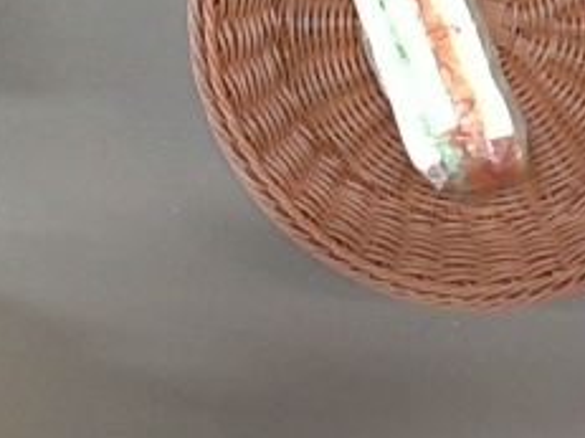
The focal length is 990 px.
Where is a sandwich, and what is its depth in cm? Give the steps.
Pixel: (434, 49)
Edges: (375, 74), (485, 30)
Apparent size = √((485 - 375)² + (74 - 30)²) = 118 px
Real size ≈ 5.5 cm
Distance = focal length × real size / apparent size = 990 × 5.5 / 118 = 46.1 cm
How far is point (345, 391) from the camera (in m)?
0.609
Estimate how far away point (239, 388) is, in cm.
61.2
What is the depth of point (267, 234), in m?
0.581
